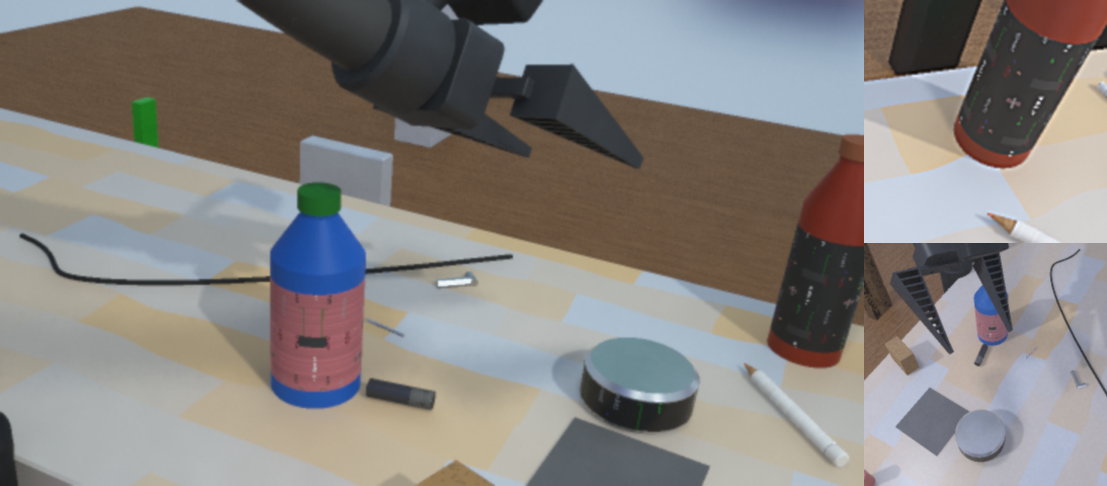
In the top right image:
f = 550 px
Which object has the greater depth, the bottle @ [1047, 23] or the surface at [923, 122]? surface at [923, 122]
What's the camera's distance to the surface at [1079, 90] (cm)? 49
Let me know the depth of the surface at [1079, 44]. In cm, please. 33
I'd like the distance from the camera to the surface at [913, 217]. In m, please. 0.34
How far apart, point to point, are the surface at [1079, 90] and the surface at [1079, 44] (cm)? 17
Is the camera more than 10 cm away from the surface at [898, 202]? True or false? true
